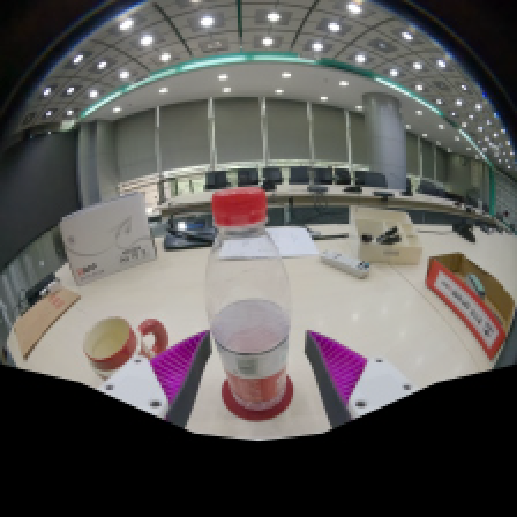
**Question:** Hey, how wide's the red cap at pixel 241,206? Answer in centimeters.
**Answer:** 2.0 cm

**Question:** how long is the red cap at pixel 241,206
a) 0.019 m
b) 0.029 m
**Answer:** b

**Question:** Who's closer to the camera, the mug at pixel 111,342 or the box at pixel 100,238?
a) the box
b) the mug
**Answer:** b

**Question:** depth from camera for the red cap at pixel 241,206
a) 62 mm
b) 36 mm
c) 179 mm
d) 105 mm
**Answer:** d

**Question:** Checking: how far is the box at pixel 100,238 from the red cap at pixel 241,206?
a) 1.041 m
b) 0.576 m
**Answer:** b

